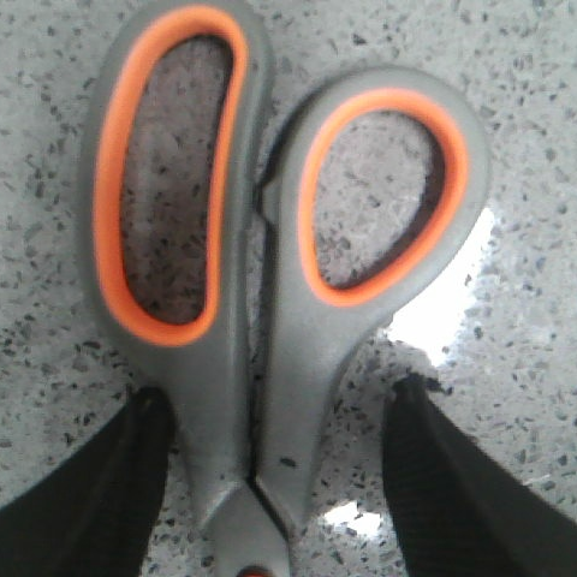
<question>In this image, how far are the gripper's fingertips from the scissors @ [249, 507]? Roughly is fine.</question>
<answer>My estimate: 17 millimeters.</answer>
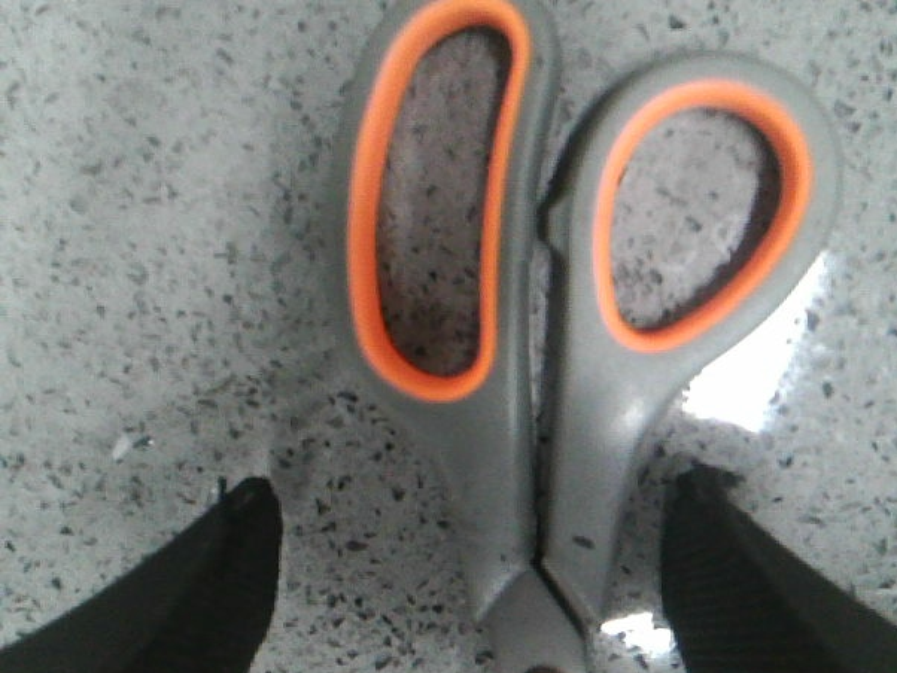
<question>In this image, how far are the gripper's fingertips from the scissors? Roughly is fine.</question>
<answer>My estimate: 17 millimeters.</answer>
